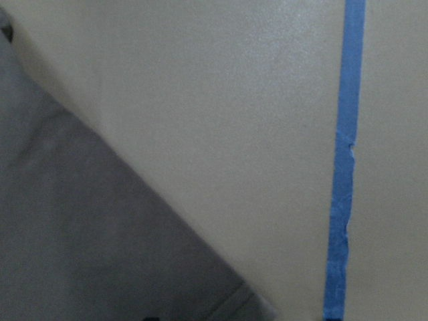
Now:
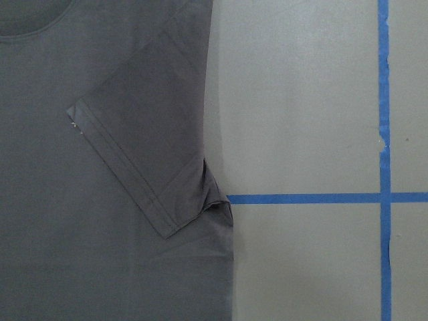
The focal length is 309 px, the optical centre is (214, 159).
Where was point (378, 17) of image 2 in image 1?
[336, 137]
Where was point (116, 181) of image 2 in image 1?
out of view
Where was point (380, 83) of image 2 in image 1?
[330, 273]
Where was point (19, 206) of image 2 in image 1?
out of view
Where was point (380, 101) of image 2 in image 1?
[326, 312]
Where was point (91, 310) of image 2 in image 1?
out of view
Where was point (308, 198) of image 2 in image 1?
out of view
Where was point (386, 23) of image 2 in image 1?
[352, 151]
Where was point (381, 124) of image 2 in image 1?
out of view
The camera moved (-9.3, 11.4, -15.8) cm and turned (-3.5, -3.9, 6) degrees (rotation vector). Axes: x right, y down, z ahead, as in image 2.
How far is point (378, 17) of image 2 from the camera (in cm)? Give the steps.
Same point in image 1: (336, 137)
Lens distortion: small
Without the rotation = (336, 137) rotated by (3.5, 3.9, -6) degrees = (358, 103)
Parallax in y = 103 - 17 = 86 px
Pixels from centre = 103 - 159 = -56 px
Depth = (focal length * move down - pixels from centre * move ahead) / parallax = (309 * 11.4 - (-56) * (-15.8)) / 86 = (3522.6 - 884.8) / 86 = 2637.8 / 86 = 30.7 cm
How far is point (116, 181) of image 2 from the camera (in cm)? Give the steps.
Same point in image 1: out of view, so can't triangulate
Depth by eye ~ 32.8 cm
